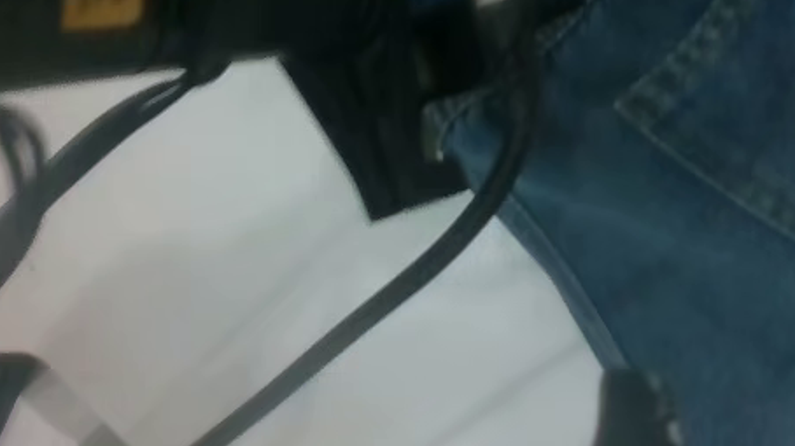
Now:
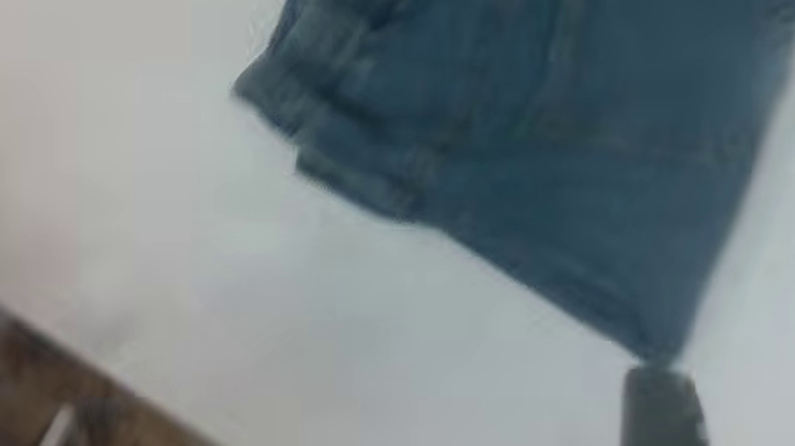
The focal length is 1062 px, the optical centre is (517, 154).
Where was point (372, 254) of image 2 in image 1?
[473, 386]
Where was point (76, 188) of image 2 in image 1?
[134, 251]
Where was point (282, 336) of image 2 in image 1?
out of view
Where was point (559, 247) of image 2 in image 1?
[740, 435]
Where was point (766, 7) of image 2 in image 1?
out of view
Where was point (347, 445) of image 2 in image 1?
out of view
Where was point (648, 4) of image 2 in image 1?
out of view
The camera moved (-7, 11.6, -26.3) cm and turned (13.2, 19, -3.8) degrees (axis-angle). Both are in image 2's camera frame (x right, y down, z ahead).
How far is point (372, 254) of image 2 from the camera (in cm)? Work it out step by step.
Match in image 1: (473, 386)
Lens distortion: small
Without the rotation = (473, 386) rotated by (-13.2, -19, 3.8) degrees = (51, 677)
Shift in y = 677 - 254 = 423 px
Pixels from centre = 677 - 154 = 523 px
Depth = (focal length · move down - pixels from centre · move ahead) / shift = (1062 · 11.6 - 523 · (-26.3)) / 423 = (12319.2 - (-13754.9)) / 423 = 26074.1 / 423 = 61.6 cm
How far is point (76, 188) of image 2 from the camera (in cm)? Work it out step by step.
Match in image 1: (134, 251)
Lens distortion: small
Without the rotation = (134, 251) rotated by (-13.2, -19, 3.8) degrees = (-394, 513)
Shift in x = -394 - 76 = -470 px
Pixels from centre = -394 - 517 = -911 px
Depth = (focal length · move right - pixels from centre · move ahead) / shift = (1062 · (-7) - (-911) · (-26.3)) / (-470) = (-7434 - 23959.3) / (-470) = -31393.3 / (-470) = 66.8 cm
